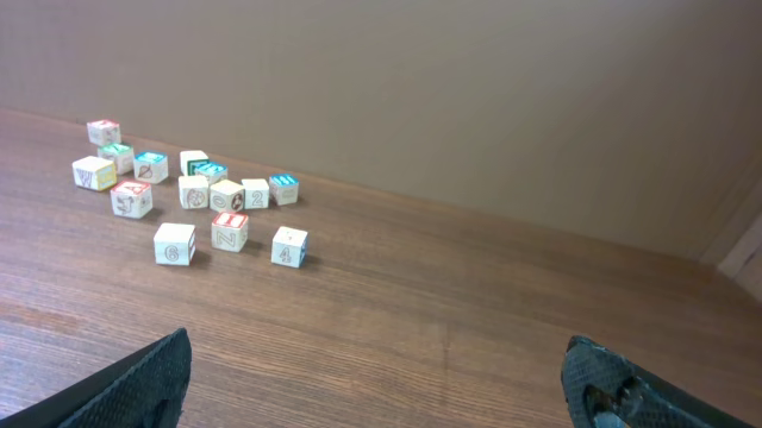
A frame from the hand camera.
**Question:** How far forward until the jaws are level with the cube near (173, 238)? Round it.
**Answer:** Around 10 inches forward.

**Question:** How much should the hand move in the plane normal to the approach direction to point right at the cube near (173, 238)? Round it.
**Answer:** Move the gripper 8 inches to the left and 4 inches down.

